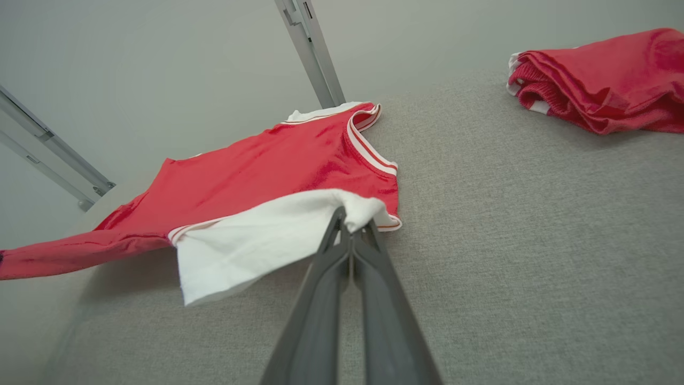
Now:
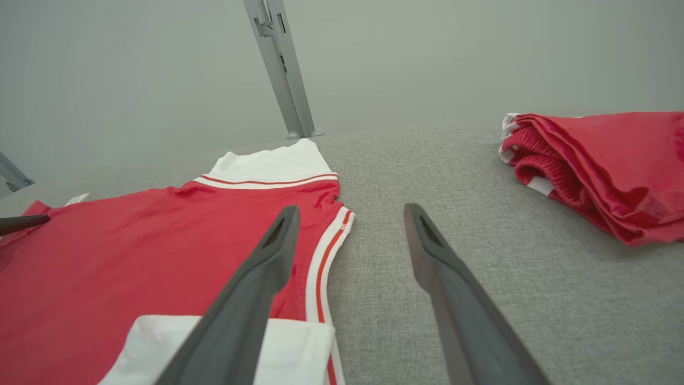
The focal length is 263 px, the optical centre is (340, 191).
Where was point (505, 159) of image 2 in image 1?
[513, 92]
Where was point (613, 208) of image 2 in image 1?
[587, 108]
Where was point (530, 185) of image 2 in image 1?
[532, 108]
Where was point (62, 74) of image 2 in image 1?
[127, 85]
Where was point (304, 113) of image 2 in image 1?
[333, 85]
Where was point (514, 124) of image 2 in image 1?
[516, 61]
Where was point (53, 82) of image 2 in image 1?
[121, 93]
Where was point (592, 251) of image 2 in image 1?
[578, 145]
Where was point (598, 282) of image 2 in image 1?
[580, 164]
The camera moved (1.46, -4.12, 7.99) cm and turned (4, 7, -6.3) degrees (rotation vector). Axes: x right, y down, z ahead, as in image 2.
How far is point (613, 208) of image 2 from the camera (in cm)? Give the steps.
In image 1: (587, 108)
Lens distortion: too large to triangulate
Estimated depth ~ 15.3 cm
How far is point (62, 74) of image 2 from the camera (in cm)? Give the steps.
In image 1: (127, 85)
Lens distortion: too large to triangulate
Estimated depth ~ 63.3 cm
